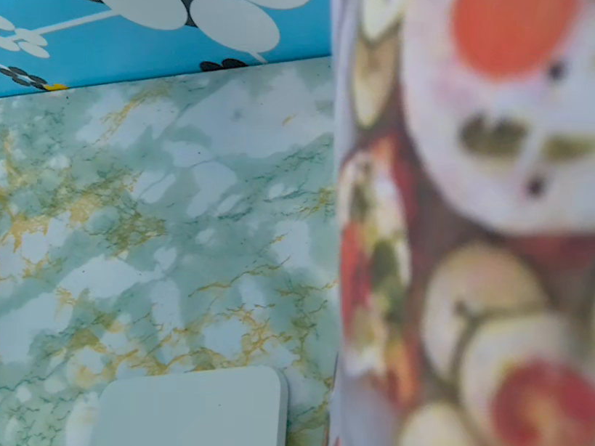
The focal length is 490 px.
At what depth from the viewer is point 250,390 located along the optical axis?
278 millimetres

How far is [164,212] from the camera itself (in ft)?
1.149

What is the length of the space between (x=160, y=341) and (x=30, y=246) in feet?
0.544

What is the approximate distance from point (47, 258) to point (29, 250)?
26mm

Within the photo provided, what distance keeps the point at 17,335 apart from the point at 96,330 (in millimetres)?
89

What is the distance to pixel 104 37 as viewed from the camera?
35.9 centimetres

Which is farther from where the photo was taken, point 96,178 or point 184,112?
point 96,178

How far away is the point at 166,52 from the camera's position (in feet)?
1.172

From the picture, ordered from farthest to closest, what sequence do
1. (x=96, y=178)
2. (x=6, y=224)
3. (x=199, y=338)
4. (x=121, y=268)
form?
(x=6, y=224)
(x=96, y=178)
(x=121, y=268)
(x=199, y=338)

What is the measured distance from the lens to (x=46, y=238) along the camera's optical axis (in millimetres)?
410

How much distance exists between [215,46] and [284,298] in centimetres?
16.6

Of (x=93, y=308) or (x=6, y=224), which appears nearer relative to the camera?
(x=93, y=308)

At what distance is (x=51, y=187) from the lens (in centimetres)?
42.2

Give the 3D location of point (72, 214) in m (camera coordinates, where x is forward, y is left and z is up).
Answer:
(0.401, 0.173, 0.006)

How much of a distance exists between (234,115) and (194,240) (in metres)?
0.083

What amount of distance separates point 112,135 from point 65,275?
10.7cm

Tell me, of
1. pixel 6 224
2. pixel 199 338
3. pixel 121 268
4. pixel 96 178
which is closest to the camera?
pixel 199 338

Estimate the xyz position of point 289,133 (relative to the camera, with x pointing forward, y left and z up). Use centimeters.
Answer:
(31.0, 0.2, 5.3)

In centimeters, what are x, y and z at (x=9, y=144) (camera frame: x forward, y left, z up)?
(46.9, 25.7, 6.5)

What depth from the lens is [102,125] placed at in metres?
0.406

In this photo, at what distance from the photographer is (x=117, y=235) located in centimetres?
37.0

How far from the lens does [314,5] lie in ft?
0.908

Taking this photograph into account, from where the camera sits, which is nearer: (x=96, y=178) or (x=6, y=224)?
(x=96, y=178)
